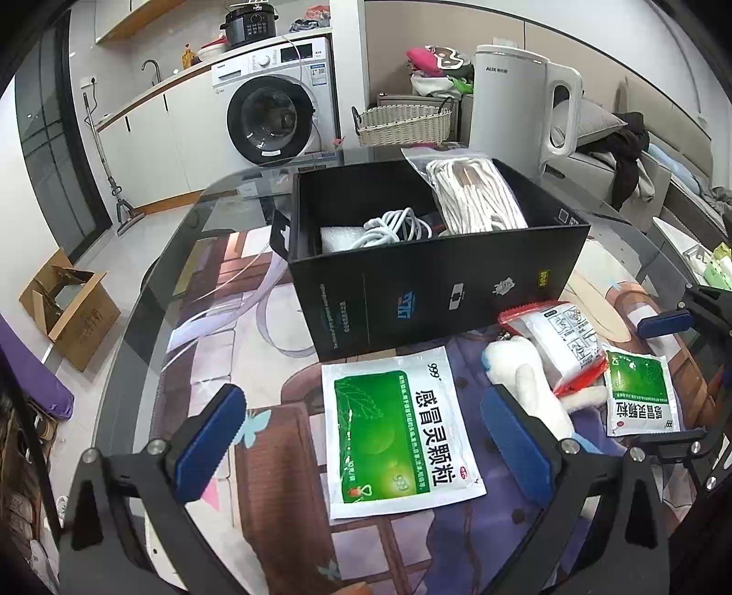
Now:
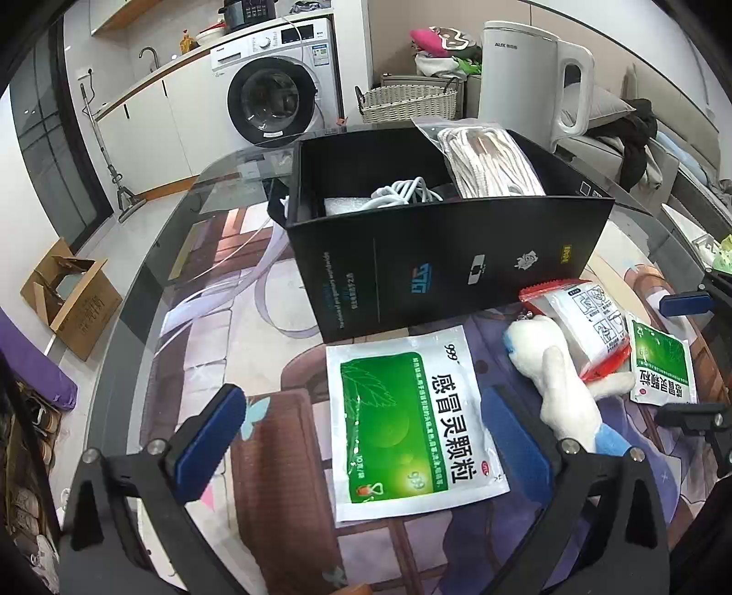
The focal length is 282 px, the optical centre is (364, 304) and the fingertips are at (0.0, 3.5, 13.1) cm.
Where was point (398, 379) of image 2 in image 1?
[385, 394]
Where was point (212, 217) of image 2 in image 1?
[213, 238]
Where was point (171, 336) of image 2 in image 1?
[177, 353]
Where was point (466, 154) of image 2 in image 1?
[451, 187]
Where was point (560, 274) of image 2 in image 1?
[539, 297]
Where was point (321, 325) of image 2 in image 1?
[317, 345]
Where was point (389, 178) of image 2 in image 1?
[381, 207]
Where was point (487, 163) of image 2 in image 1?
[471, 194]
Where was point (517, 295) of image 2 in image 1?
[496, 318]
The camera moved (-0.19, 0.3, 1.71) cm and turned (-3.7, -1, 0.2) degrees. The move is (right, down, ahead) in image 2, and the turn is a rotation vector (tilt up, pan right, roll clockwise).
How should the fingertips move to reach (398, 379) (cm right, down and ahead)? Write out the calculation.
Same point in image 1: (385, 394)
Lens distortion: small
With the camera's turn undone = (385, 394) rotated by (3.7, 1, -0.2) degrees = (390, 374)
Disparity in x = 390 − 398 = -8 px, too small to triangulate
Depth by eye ≈ 12.7 cm
Right of the camera = (x − centre x) × depth ÷ focal length = (398 − 364) × 12.7 ÷ 282 = 1.5 cm
Down from the camera = (y − centre y) × depth ÷ focal length = (379 − 304) × 12.7 ÷ 282 = 3.4 cm
Offset = (right, down, depth) − fingertips = (1.5, 3.4, 12.7) − (0.0, 3.5, 13.1) = (1.5, -0.1, -0.4) cm
Is that point where the fingertips would close? yes
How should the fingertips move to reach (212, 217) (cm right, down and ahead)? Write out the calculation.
Same point in image 1: (213, 238)
Lens distortion: too large to triangulate
Depth by eye ≈ 26.2 cm
Right of the camera ≈ -16.4 cm
Down from the camera ≈ -9.4 cm
Offset = (right, down, depth) − fingertips = (-16.4, -9.4, 26.2) − (0.0, 3.5, 13.1) = (-16.4, -12.9, 13.1) cm
Is that point where the fingertips would close? no
